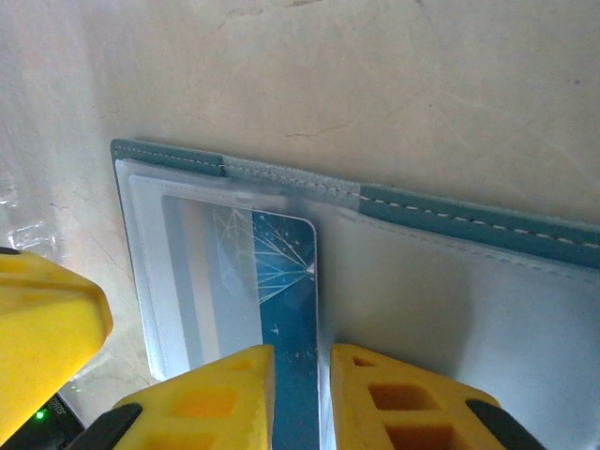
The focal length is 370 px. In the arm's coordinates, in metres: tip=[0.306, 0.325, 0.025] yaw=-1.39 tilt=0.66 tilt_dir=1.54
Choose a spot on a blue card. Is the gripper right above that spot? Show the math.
Blue card: at (281, 272)
Going straight down, the gripper lands at: (304, 362)
Gap right in the picture ≈ -0.008 m
Gap up in the picture ≈ 0.023 m
Picture right, in the arm's axes = (cos(yaw), sin(yaw)) = (cos(-1.39), sin(-1.39)) = (0.180, -0.984)
Picture up, in the arm's axes = (-sin(yaw), cos(yaw)) = (0.984, 0.180)
Move = gap right × picture right + gap up × picture up = -0.008 × (0.180, -0.984) + 0.023 × (0.984, 0.180) = (0.021, 0.012) m
Goal = tip + move = (0.306, 0.325) + (0.021, 0.012) = (0.327, 0.337) m
Length of the move = √(0.021² + 0.012²) = 0.024 m
Lined up (within 0.02 m)? 0.024 ≥ 0.02, so no
